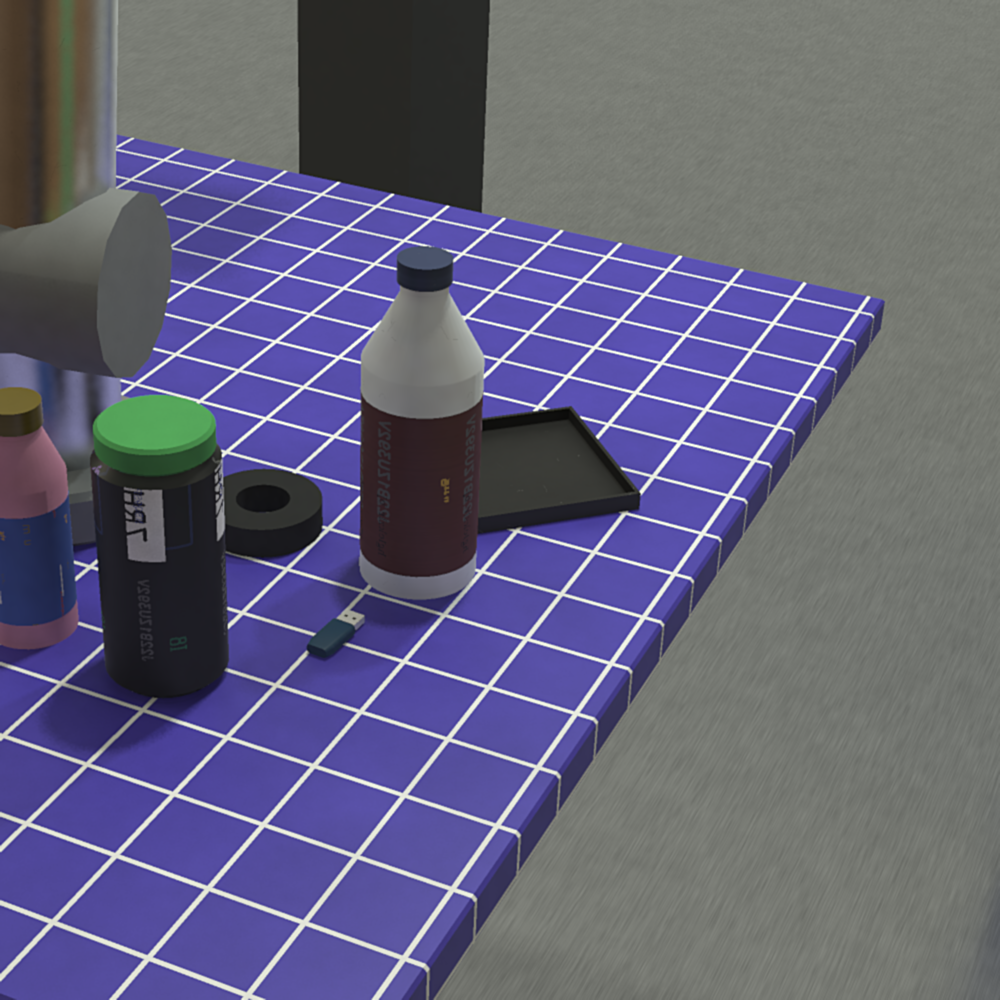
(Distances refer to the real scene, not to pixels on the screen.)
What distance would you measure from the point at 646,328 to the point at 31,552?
1.801 ft

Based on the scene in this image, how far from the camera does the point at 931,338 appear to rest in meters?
3.553

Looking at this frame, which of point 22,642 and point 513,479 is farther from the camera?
point 513,479

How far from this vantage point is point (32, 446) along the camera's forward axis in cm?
101.5

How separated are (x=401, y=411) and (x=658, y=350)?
0.383 meters

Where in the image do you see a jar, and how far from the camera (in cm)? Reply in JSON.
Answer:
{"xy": [160, 545], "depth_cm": 97.6}

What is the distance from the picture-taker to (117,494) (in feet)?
3.166

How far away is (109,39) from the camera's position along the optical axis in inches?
42.26

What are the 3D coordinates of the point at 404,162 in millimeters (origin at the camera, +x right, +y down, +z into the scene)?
(-147, -520, 3065)

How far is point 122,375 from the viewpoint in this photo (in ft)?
3.682

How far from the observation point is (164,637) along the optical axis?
39.55 inches

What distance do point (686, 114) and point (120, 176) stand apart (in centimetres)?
301.5

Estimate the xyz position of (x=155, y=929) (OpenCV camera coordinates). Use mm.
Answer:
(-153, 191, 886)

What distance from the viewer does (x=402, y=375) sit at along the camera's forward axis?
1051mm

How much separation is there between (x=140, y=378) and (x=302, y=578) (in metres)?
0.269

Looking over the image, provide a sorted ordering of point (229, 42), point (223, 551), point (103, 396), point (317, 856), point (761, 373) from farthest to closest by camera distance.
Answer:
point (229, 42)
point (761, 373)
point (103, 396)
point (223, 551)
point (317, 856)

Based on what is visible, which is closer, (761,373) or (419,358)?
(419,358)

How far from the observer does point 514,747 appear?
1.008 m
